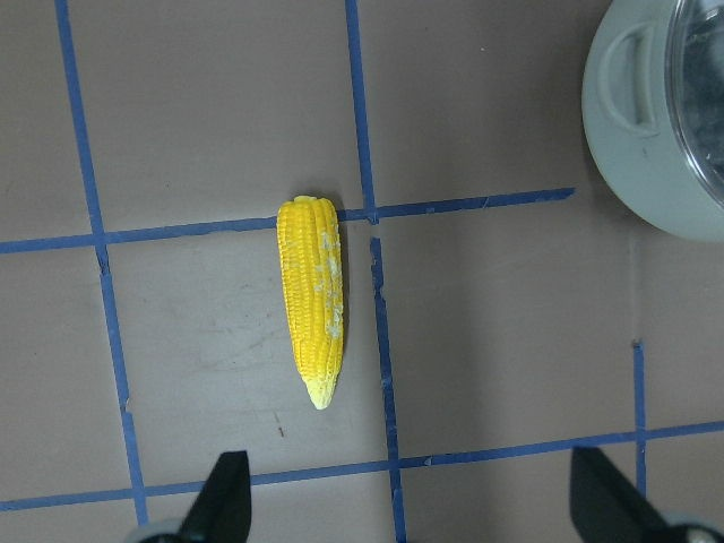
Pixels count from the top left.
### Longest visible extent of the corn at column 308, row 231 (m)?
Approximately 0.189 metres.

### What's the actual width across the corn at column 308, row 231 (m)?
Approximately 0.048 metres.

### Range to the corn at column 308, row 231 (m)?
Approximately 0.430 metres.

